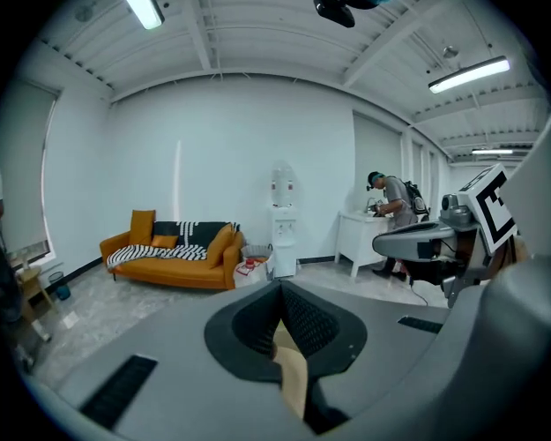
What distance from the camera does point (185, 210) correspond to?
1.594 m

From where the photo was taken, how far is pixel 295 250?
1596mm

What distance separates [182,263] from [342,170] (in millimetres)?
2326

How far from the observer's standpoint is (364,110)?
5.554 ft

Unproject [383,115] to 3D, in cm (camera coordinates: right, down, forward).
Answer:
(209.7, -206.2, 174.9)

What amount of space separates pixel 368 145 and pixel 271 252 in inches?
94.02

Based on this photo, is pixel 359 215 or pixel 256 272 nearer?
pixel 256 272

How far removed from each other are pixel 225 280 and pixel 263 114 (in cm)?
202.0

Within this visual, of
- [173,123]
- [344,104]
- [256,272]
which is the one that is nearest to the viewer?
[256,272]

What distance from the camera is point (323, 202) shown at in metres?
1.827

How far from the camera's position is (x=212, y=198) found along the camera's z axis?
1616mm

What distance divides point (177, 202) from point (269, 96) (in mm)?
1916

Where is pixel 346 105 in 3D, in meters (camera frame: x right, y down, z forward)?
(1.155, -1.892, 1.602)

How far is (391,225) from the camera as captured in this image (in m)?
1.526

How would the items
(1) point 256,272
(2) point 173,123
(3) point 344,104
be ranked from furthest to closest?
(3) point 344,104, (2) point 173,123, (1) point 256,272

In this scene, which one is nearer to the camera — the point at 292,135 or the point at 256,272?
the point at 256,272

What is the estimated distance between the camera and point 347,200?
187.8 cm

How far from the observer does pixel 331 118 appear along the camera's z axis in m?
1.615

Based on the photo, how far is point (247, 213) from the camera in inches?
67.42

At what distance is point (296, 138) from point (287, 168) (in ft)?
1.839

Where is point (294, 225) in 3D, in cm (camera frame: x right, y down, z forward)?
(21.4, 5.6, 152.8)

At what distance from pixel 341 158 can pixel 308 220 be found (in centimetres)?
106.2

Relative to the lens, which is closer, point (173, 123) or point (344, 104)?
point (173, 123)
